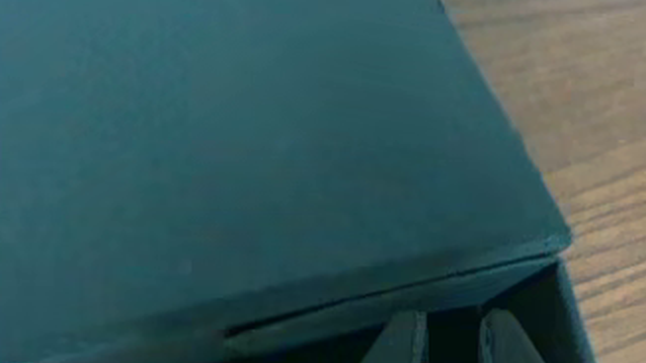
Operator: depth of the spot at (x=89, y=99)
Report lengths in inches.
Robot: approx. 7.2 inches
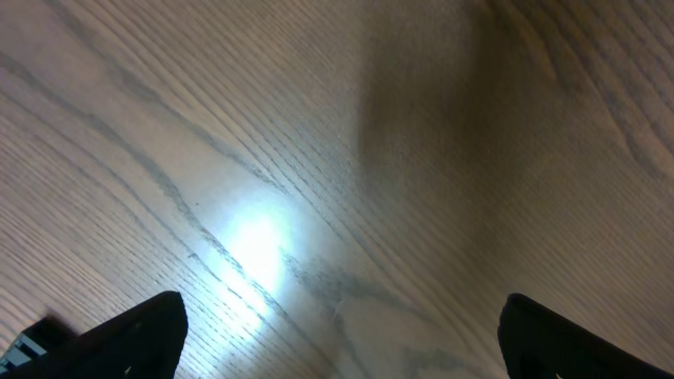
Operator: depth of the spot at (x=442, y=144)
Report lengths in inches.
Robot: approx. 9.5 inches
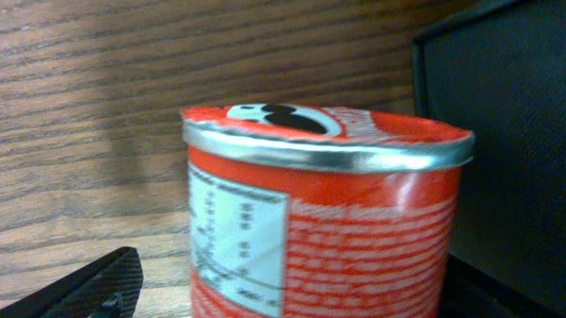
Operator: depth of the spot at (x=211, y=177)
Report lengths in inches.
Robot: approx. 2.4 inches
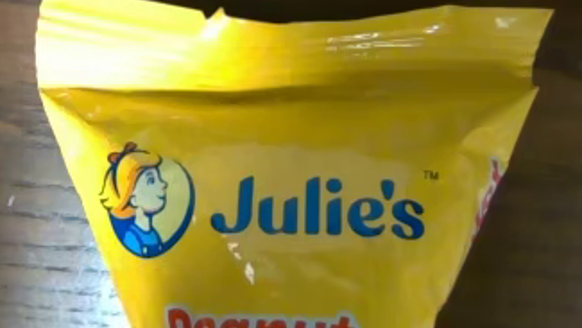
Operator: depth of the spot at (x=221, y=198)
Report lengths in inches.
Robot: approx. 2.5 inches
